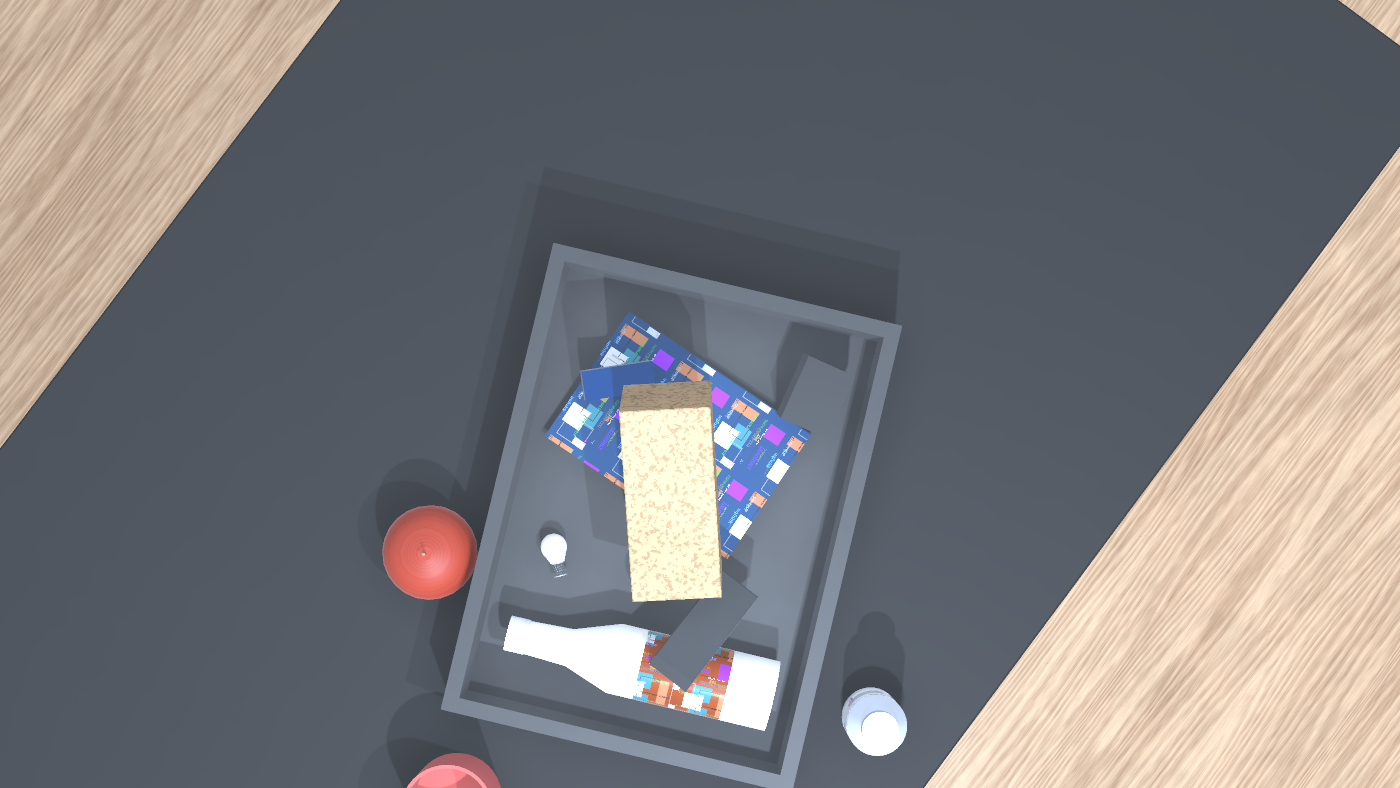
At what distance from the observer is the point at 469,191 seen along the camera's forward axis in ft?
6.642

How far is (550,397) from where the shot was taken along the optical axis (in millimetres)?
2015

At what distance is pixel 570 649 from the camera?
1962 mm

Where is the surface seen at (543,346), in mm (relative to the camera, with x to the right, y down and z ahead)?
(-131, -40, 1945)

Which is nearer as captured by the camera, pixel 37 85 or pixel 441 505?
pixel 441 505

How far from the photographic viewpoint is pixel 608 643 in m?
1.955

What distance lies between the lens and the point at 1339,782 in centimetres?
270.9

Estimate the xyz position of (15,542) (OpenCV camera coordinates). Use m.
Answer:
(-0.592, 0.128, 2.014)

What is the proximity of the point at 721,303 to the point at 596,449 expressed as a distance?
165 mm

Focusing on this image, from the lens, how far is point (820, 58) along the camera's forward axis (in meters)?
2.028

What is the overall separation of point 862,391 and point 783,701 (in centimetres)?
27.6

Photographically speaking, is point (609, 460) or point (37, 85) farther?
point (37, 85)

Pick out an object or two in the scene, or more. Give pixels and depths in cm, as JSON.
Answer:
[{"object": "bottle", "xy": [633, 676], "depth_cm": 194.9}]

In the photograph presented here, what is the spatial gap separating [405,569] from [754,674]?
0.305m

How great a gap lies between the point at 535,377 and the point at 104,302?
96.7cm

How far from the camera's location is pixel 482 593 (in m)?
1.938

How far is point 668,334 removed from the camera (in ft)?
6.619
